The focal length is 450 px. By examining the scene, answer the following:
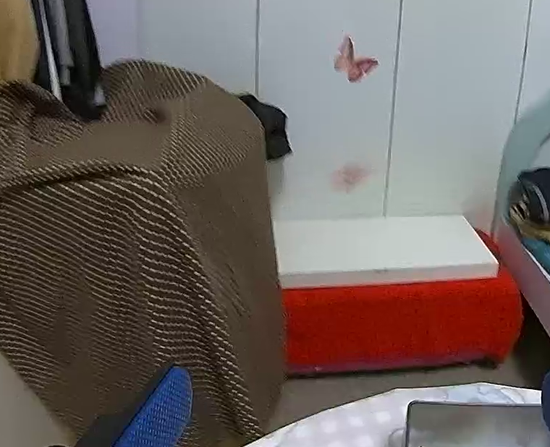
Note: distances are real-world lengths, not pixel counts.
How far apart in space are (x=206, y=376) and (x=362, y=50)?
37.13 inches

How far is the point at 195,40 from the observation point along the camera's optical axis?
1172 mm

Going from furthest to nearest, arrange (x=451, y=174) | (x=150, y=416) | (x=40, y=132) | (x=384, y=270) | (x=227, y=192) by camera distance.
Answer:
(x=451, y=174) → (x=384, y=270) → (x=40, y=132) → (x=227, y=192) → (x=150, y=416)

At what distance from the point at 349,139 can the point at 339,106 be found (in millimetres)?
103

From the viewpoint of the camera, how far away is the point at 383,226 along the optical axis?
1318 millimetres

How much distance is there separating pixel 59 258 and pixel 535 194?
114.1 cm

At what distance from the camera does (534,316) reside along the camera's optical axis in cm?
121.7

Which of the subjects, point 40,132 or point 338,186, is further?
point 338,186

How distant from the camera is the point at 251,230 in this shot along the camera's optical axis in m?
0.87

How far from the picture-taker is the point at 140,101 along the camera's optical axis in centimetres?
100.4

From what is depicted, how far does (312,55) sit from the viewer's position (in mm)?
1179

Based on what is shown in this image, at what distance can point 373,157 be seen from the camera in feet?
4.27

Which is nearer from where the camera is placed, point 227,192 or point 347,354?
point 227,192

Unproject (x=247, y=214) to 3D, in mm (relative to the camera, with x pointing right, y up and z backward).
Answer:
(-52, 17, -852)

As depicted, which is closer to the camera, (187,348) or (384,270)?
(187,348)

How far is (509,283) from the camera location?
108.7 centimetres

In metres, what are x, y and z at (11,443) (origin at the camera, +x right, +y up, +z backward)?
(-0.552, -0.414, -0.696)

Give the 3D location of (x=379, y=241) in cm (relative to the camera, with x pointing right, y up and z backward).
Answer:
(29.6, -5.0, -123.8)

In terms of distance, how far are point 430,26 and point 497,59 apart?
230 millimetres

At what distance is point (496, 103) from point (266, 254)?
833 millimetres

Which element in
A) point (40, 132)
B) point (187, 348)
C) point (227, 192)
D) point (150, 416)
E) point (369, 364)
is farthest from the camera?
point (369, 364)

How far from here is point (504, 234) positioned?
1.27 meters

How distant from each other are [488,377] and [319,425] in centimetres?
107.5
